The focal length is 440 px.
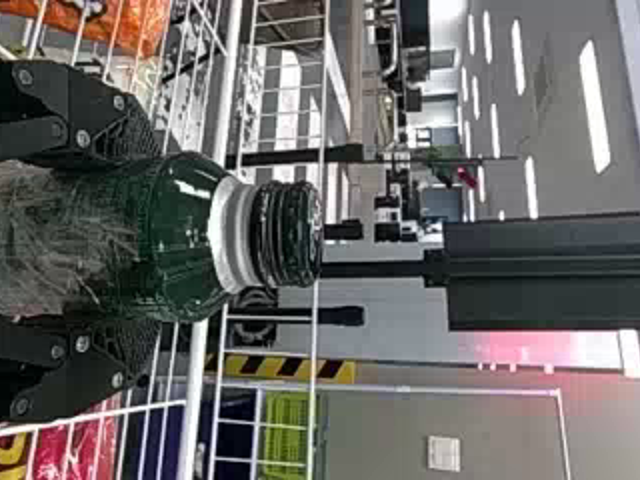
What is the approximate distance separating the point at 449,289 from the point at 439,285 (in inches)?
1.58

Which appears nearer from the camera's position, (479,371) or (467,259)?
(467,259)

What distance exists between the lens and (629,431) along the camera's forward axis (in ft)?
5.520

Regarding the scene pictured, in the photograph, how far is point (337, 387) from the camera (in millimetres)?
1606

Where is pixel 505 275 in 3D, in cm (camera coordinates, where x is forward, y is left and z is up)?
(119.1, -50.4, -9.6)

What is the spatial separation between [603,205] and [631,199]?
0.471 meters

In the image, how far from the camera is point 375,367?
1.930 meters

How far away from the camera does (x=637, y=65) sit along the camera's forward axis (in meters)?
0.337

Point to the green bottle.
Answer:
(183, 227)

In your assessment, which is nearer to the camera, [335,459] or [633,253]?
[633,253]

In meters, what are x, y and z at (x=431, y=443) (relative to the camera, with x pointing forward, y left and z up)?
(1.756, -0.448, -0.821)

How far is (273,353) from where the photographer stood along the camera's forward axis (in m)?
1.985

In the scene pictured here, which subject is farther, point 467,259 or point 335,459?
point 335,459

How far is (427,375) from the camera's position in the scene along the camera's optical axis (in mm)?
1876

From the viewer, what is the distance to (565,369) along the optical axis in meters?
1.796

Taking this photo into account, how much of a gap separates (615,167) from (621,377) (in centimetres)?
242.3

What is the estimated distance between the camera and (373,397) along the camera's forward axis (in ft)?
6.106

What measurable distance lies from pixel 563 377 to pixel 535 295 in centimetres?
80.1
